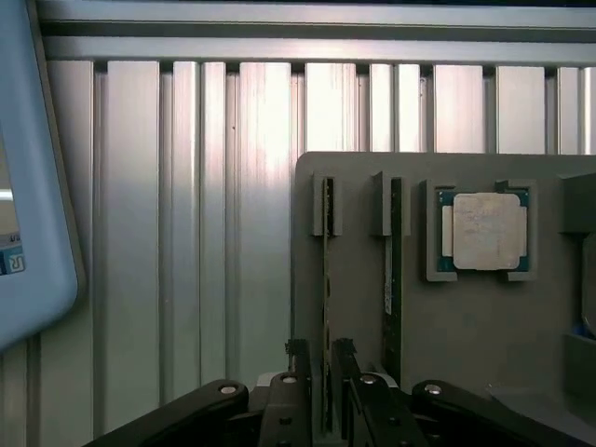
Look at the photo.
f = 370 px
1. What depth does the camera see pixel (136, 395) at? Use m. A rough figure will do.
0.22 m
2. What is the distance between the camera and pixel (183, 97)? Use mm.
222 mm
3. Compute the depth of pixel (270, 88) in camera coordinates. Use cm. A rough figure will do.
22 cm
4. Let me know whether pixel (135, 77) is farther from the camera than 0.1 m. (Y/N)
Y
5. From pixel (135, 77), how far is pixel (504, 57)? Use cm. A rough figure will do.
23 cm
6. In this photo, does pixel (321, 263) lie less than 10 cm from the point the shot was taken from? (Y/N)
N
